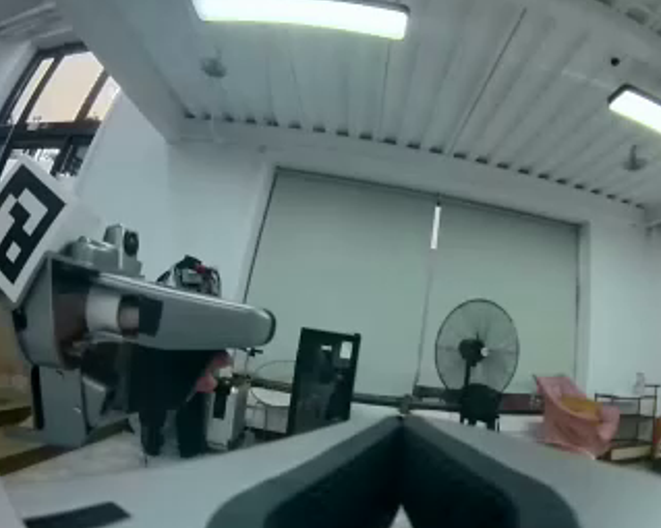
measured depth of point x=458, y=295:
2.9 m.
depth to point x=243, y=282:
3.0 m.
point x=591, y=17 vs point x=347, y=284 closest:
Point x=591, y=17.
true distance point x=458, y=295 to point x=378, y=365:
1.1 m.
